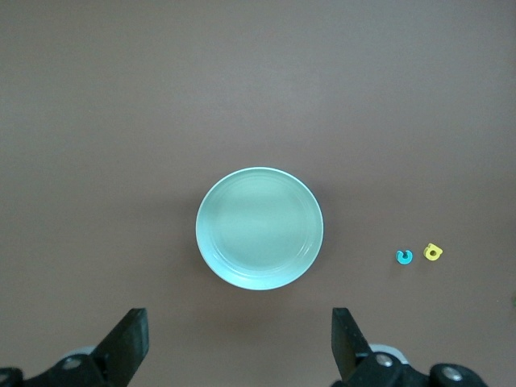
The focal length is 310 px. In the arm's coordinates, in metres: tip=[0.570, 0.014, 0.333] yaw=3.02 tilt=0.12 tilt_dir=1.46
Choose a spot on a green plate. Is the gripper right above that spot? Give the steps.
Green plate: at (259, 226)
Going straight down, the gripper lands at: (253, 191)
Error right in the picture ≈ 0.008 m
Error up in the picture ≈ -0.057 m
Picture right, in the arm's axes = (cos(yaw), sin(yaw)) = (cos(3.02), sin(3.02)) = (-0.993, 0.121)
Picture up, in the arm's axes = (-sin(yaw), cos(yaw)) = (-0.121, -0.993)
Move = error right · picture right + error up · picture up = 0.008 · (-0.993, 0.121) + (-0.057) · (-0.121, -0.993) = (-0.001, 0.058) m
Target = tip + move = (0.570, 0.014) + (-0.001, 0.058) = (0.569, 0.072) m
Length of the move = √((-0.001)² + 0.058²) = 0.058 m
Lined up (within 0.02 m)? 0.058 ≥ 0.02, so no
